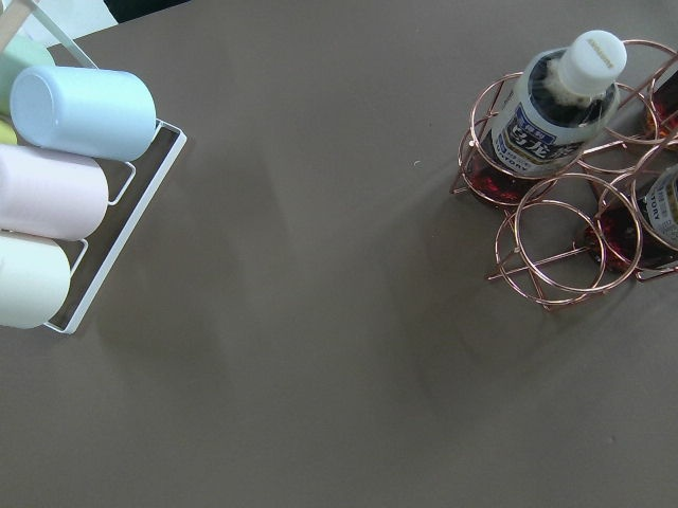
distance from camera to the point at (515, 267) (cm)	45.4
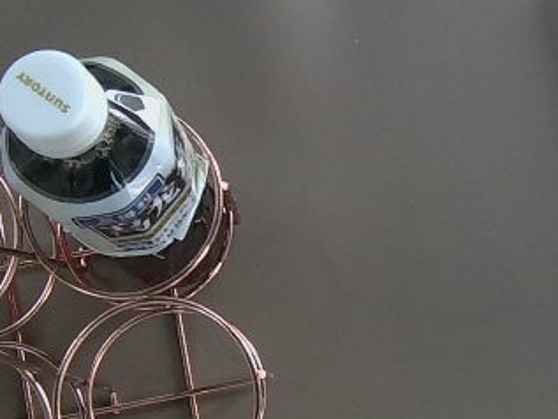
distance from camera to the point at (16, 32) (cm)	49.3
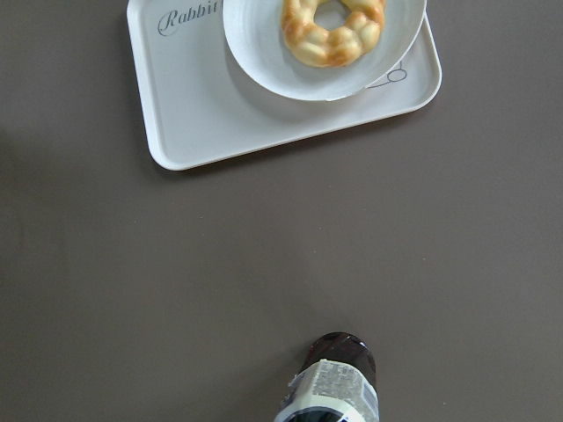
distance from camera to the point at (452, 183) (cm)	38.1
